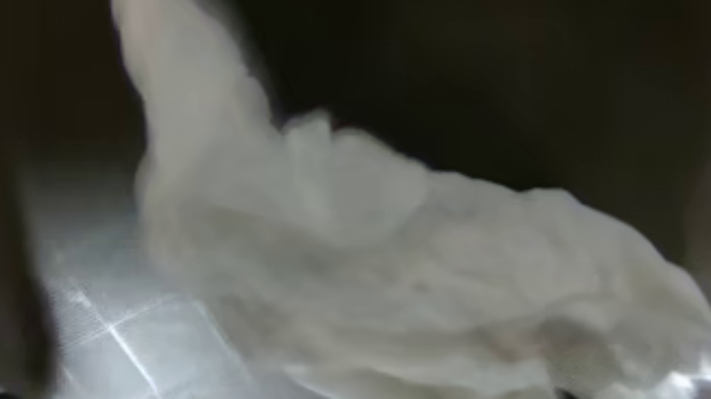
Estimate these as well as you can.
Input: How far is the surface at column 358, row 232 to the surface at column 374, row 382? Reply in plain English.
Output: 21 millimeters or so.
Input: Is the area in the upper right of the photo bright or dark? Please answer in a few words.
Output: It is dark
Input: Can you tell how far the crumpled white tissue seen at column 443, row 288 is from the camera? Reply in plain English.
Output: Close to 91 millimeters.
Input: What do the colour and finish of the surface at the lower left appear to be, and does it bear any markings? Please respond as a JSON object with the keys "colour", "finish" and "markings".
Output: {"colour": "silver-grey", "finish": "shiny", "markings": "thin bright crossing lines"}
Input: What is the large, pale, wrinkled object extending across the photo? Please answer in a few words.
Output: A crumpled, soft-looking whitish material, possibly tissue or cloth
